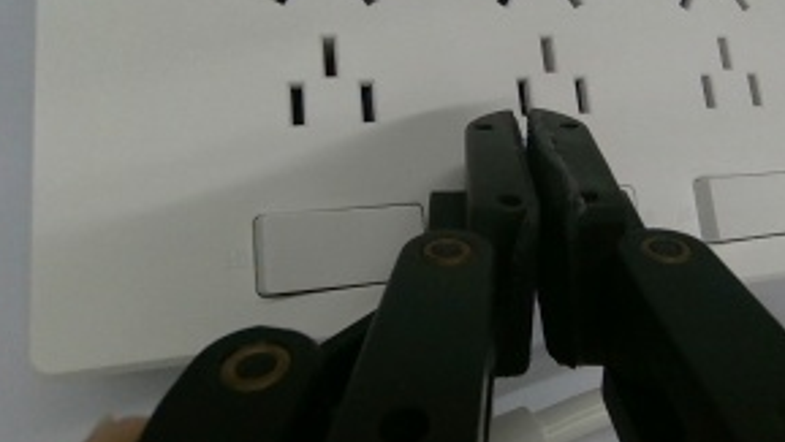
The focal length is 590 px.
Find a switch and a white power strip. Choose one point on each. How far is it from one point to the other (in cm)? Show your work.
Switch: at (751, 204), depth ≈ 12.6 cm
White power strip: at (283, 36), depth ≈ 10.6 cm
Difference across the image ≈ 9.9 cm
Depth difference = 12.6 - 10.6 = 2.0 cm
Total distance = sqrt(difference across the image^2 + depth difference^2) = sqrt(9.9^2 + 2.0^2) = 10.1 cm
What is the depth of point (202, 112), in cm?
10.0
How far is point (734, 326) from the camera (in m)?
0.06
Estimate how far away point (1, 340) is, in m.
0.11
